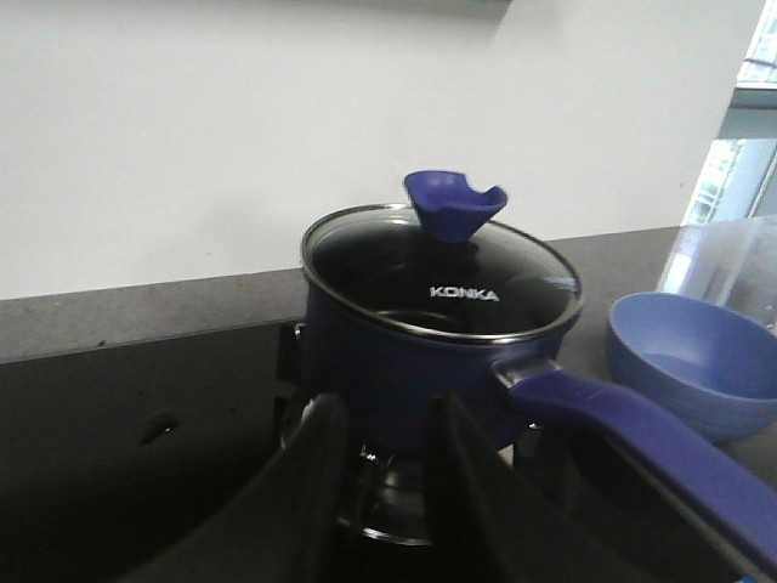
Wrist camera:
- Looking down from my wrist, is the pot located at <435, 300> off to my left?
- nope
- Advance the TCP 14 cm along its approach direction: would it remain short of the pot located at <435, 300>?
- yep
